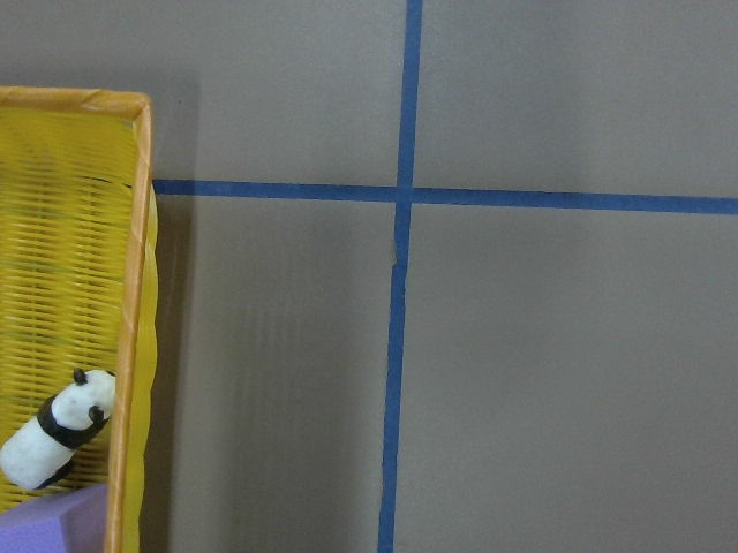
Would you say point 80,371 or point 197,500 is farther from the camera?
Point 197,500
Find the real distance, not the image one, between point 534,350 and point 197,500. Answer in millimeters.
245 mm
What is the Euclidean distance between point 80,371 and point 76,27 (millimeters)?
240 mm
Let me check the distance from point 382,37 to point 305,446. Answer in millimeters.
277 mm
